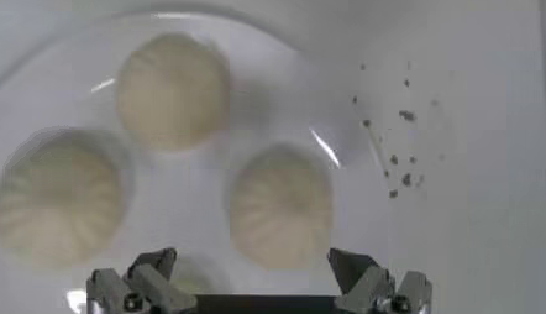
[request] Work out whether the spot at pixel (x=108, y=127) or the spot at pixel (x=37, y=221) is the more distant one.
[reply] the spot at pixel (x=108, y=127)
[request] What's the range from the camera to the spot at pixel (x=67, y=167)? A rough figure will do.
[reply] 0.25 m
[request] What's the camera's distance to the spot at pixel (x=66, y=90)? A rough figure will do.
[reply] 0.27 m
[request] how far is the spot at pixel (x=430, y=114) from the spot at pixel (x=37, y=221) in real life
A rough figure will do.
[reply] 0.33 m
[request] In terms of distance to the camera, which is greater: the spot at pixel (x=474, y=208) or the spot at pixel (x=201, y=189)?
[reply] the spot at pixel (x=474, y=208)
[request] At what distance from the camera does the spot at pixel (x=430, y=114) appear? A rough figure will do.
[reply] 0.38 m
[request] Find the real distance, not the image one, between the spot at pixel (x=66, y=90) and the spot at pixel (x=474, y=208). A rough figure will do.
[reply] 0.36 m
